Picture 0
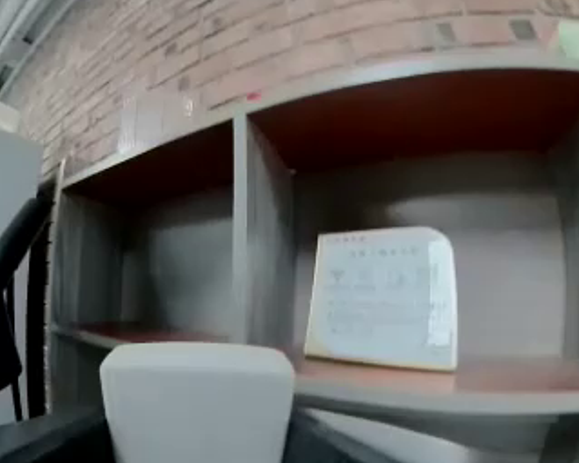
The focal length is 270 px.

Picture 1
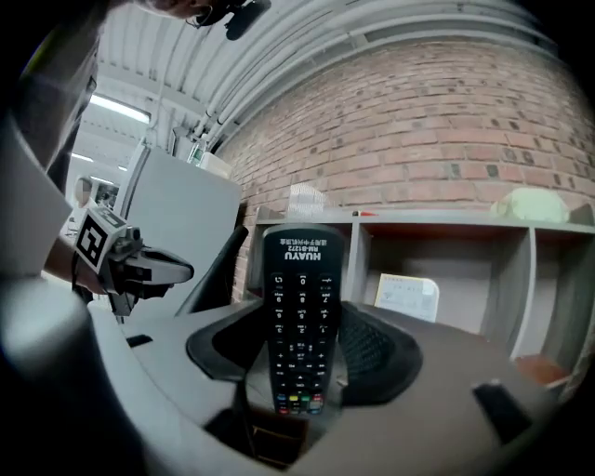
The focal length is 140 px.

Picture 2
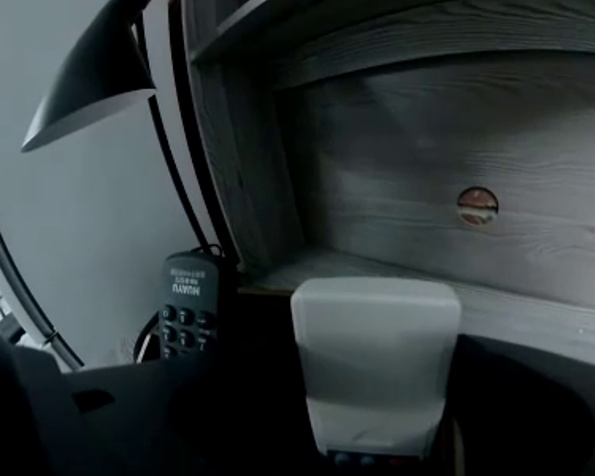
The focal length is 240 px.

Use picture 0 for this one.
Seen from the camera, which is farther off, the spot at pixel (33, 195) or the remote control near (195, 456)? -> the spot at pixel (33, 195)
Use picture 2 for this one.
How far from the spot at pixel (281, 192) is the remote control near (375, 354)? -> 377 millimeters
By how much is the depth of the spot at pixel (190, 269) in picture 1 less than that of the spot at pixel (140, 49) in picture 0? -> 378 millimeters
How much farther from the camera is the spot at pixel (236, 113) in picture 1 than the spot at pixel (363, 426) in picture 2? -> 1064 millimeters
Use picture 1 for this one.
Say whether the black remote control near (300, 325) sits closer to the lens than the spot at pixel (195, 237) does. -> yes
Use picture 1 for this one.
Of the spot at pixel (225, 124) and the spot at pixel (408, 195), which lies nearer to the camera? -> the spot at pixel (408, 195)
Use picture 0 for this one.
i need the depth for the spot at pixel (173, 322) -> 366 millimeters
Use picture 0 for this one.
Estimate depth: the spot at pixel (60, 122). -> 672 millimeters
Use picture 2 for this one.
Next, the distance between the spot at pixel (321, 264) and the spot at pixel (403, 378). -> 350 millimeters
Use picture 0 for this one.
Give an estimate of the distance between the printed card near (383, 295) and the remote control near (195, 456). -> 203 millimeters
